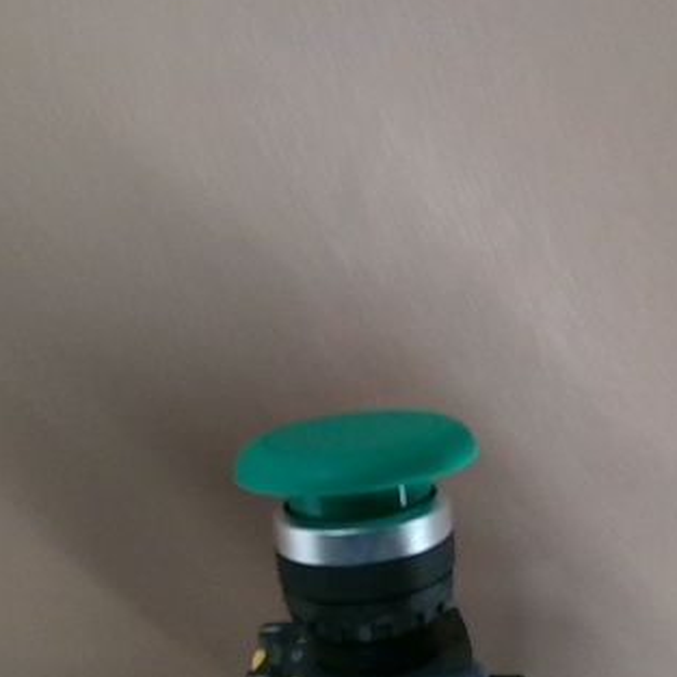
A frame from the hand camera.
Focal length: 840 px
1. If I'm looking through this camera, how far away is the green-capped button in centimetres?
13.2
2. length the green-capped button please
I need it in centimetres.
3.9
